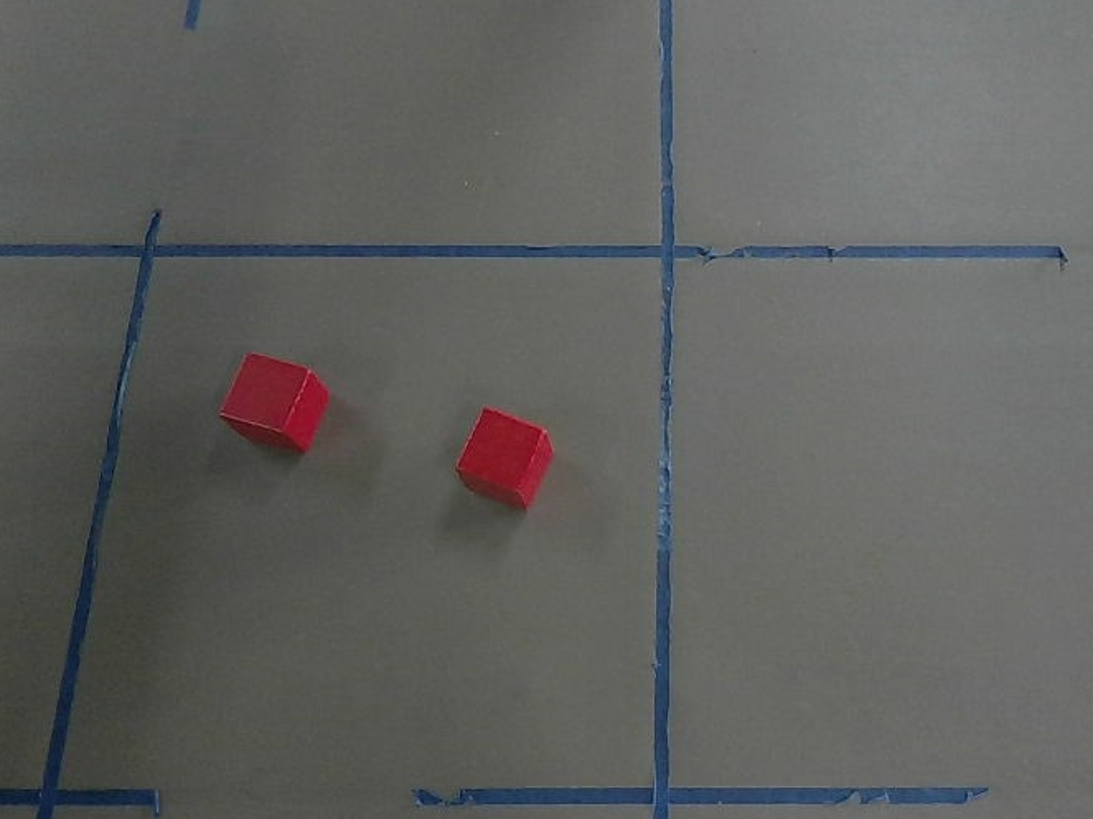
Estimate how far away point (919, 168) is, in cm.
93.1
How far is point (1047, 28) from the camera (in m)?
0.98
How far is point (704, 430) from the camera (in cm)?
85.0
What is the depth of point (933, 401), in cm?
85.9
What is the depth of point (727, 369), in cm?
86.5
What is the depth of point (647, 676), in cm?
78.5
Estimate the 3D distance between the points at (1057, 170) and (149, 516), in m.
0.74
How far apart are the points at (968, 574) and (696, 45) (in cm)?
48.7
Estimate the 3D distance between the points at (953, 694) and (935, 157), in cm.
42.5
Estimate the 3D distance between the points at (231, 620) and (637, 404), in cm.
31.9
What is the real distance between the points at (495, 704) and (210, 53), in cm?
59.1
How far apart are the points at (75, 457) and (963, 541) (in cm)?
64.1
